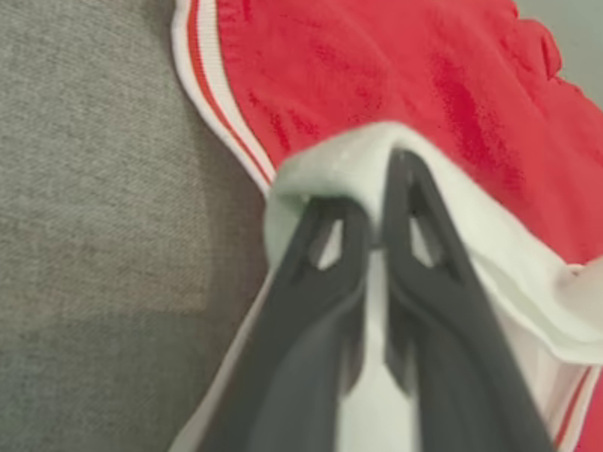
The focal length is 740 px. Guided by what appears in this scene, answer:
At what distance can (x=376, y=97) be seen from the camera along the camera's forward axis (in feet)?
0.739

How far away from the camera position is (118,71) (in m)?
0.184

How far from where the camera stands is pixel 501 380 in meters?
0.073

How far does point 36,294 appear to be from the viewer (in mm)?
153

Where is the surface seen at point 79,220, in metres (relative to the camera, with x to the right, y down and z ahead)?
(-0.048, -0.001, 0.164)

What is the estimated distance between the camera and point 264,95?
207mm

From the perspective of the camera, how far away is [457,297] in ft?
0.276

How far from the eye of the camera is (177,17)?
0.642 feet

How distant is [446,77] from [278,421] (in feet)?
0.734

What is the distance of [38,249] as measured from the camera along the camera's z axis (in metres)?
0.156

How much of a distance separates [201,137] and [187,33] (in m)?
0.029

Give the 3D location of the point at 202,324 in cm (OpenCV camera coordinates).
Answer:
(-2.2, 2.2, 17.7)

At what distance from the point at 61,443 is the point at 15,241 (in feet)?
0.131

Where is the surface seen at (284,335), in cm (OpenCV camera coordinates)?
(-0.2, 1.1, 7.9)

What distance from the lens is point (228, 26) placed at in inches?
8.14
